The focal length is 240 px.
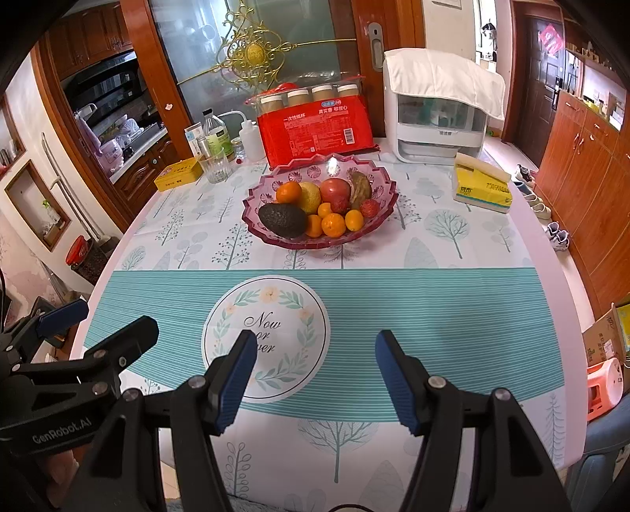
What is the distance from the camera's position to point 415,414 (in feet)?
0.206

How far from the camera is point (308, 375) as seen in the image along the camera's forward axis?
0.293 m

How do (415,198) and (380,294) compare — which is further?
(415,198)

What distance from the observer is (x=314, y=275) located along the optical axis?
0.384 m

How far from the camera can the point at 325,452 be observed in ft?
0.755

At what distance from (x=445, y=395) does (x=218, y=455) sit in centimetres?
32.0

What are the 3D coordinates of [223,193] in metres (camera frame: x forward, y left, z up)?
(0.580, 0.243, 0.206)

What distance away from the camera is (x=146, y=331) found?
10.4 cm

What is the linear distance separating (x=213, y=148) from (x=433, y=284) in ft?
2.337

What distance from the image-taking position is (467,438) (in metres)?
0.204

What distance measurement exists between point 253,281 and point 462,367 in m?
0.349

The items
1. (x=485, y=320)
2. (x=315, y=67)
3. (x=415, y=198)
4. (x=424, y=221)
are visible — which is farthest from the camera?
(x=315, y=67)

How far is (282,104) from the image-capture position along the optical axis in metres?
0.495

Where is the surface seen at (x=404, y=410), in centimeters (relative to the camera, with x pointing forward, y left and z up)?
(7.2, -3.2, -5.1)

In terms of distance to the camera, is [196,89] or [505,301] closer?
[505,301]

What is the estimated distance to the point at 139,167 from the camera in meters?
1.212

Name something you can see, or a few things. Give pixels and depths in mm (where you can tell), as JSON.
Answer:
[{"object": "pink glass fruit bowl", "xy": [388, 197]}, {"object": "dark avocado", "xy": [282, 219], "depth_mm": 365}]

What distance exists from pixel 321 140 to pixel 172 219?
0.445 m
